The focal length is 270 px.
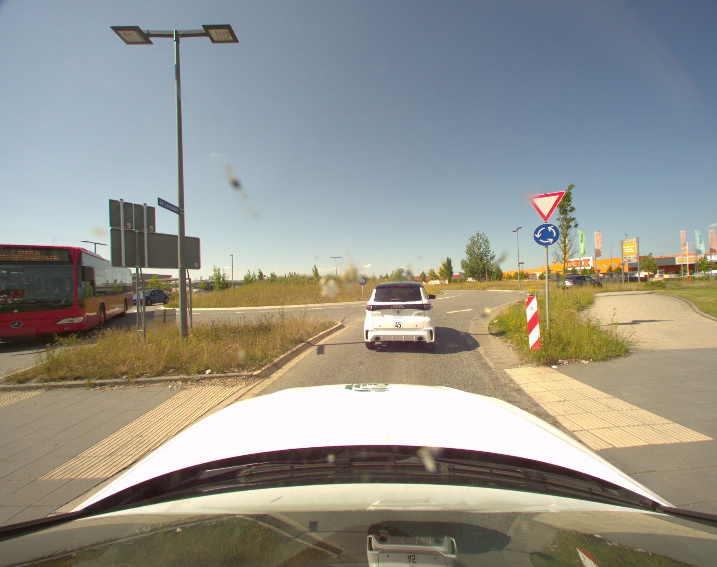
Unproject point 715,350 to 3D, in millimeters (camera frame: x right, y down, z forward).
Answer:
(6117, 1167, 4666)

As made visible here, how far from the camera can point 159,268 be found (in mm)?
6906

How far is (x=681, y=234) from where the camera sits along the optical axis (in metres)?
50.0

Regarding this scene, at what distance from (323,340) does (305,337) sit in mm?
496

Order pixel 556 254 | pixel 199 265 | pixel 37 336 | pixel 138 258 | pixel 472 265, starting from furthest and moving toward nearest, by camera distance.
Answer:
pixel 472 265, pixel 556 254, pixel 37 336, pixel 199 265, pixel 138 258

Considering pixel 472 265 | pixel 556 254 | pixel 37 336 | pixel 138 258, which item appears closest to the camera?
pixel 138 258

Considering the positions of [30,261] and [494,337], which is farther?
[30,261]

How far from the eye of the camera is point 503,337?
21.7 ft

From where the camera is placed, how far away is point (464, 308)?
1235 centimetres

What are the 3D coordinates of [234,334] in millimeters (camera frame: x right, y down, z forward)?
(-3028, 1216, 6273)

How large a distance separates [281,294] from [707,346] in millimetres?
19028

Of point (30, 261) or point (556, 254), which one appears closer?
point (30, 261)

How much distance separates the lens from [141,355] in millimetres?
4917

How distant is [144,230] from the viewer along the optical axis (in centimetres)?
666

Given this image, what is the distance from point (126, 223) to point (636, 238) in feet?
193

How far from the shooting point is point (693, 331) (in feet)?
19.5

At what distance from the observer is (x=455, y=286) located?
145 feet

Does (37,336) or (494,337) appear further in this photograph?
(37,336)

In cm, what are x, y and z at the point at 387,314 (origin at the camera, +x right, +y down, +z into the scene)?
(49, 68, 557)

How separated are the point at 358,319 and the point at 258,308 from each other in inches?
313

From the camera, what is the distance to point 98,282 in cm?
985

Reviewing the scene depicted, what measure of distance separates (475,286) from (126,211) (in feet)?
141

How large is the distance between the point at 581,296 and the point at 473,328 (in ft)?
28.0
